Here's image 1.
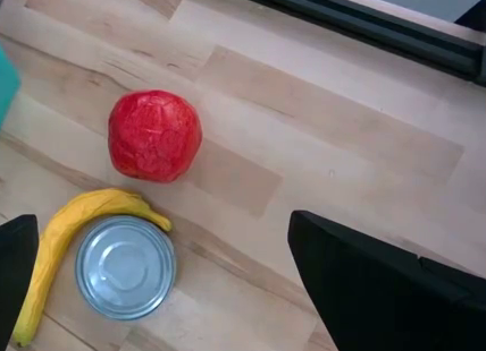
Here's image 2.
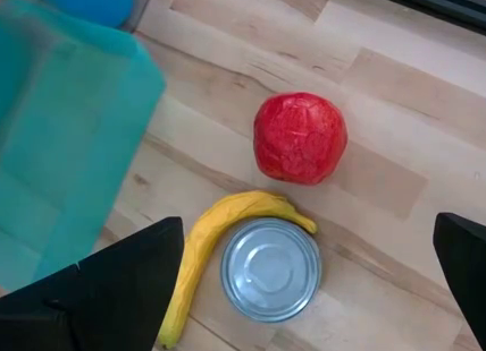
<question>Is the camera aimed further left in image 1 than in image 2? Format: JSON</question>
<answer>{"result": "no"}</answer>
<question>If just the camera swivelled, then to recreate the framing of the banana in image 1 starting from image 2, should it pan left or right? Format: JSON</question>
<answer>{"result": "right"}</answer>
